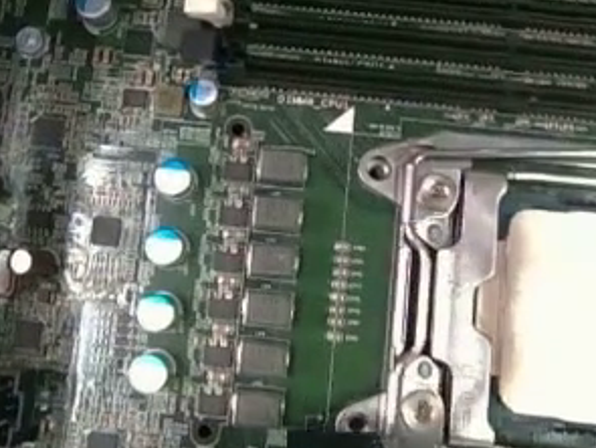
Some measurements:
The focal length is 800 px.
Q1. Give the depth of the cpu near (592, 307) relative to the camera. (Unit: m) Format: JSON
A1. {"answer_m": 0.173}

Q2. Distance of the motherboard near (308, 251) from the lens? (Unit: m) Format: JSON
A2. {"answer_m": 0.181}

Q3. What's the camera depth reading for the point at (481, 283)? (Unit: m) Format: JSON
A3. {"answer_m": 0.174}

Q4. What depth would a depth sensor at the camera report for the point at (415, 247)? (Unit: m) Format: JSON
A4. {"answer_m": 0.177}

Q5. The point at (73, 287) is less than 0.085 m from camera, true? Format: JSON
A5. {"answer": false}

